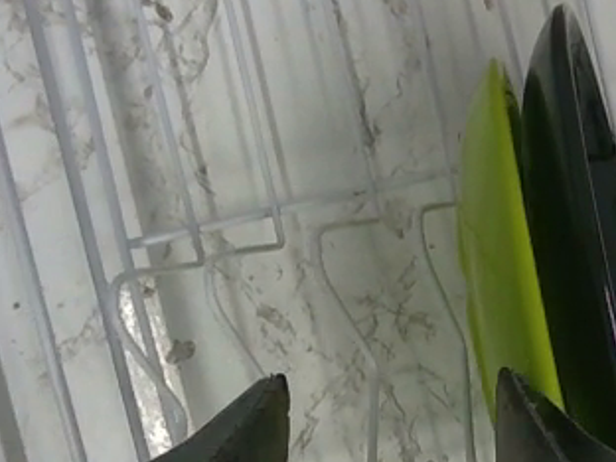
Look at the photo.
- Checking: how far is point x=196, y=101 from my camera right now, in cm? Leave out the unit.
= 28.6
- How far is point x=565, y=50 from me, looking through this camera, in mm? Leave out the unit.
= 166
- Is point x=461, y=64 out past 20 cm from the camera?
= Yes.
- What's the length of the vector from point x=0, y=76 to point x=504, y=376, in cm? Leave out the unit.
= 22.0
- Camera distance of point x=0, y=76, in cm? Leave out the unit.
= 28.6
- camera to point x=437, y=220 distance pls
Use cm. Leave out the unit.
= 28.4
